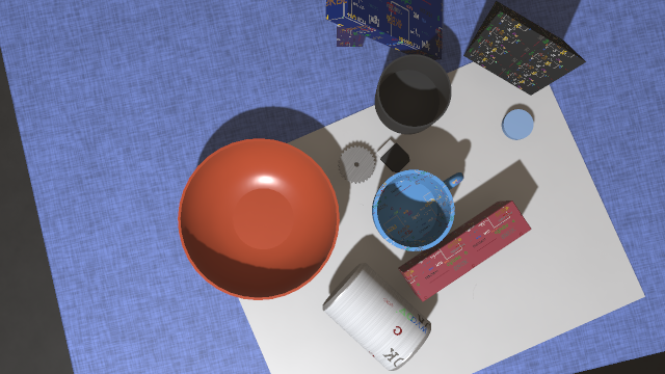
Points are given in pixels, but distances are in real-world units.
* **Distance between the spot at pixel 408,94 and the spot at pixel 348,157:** 10.8 cm
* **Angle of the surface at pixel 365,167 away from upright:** 89 deg
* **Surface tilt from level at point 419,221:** 0 deg
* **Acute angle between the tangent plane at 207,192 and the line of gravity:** 42 deg
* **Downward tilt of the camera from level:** 88 deg
